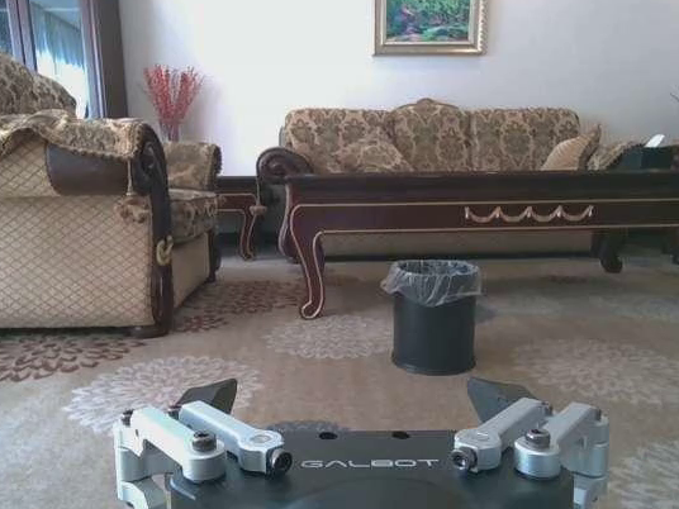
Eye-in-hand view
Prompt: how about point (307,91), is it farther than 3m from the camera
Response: yes

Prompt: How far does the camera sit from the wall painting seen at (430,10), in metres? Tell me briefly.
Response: The wall painting seen at (430,10) has a depth from the camera of 3.60m.

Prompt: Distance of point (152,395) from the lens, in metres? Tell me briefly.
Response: From the viewpoint of this photo, point (152,395) is 1.15m away.

